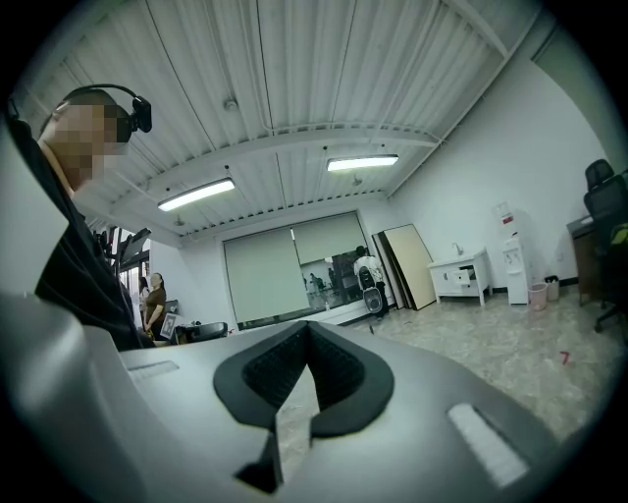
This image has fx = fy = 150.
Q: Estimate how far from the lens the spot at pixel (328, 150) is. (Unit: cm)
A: 203.4 centimetres
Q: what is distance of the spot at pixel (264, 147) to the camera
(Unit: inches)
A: 59.2 inches
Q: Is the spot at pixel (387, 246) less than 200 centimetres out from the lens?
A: Nope
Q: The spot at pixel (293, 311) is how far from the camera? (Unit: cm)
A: 325.5 centimetres
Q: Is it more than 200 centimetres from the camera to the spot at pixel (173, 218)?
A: Yep
